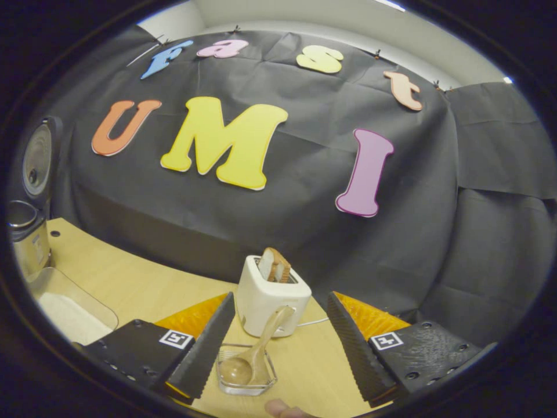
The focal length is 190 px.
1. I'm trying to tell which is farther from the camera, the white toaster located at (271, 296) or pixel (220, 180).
Pixel (220, 180).
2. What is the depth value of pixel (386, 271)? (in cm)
55.8 cm.
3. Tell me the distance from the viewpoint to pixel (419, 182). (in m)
0.547 m.
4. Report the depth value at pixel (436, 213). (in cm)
54.4 cm.
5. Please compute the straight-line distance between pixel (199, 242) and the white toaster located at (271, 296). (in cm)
32.8 cm.
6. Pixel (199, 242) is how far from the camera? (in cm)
53.4 cm.
